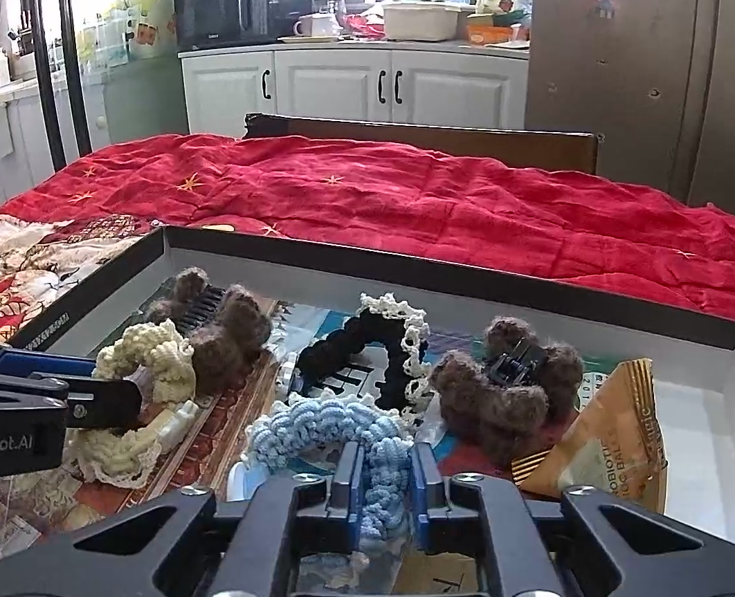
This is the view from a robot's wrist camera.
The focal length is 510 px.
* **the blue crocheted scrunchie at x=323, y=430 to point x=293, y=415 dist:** 11mm
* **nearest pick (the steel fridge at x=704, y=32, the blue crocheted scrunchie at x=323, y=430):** the blue crocheted scrunchie
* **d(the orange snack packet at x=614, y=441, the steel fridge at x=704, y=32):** 1210mm
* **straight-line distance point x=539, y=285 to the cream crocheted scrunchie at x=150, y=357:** 167mm
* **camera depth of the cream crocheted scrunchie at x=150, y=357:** 187mm
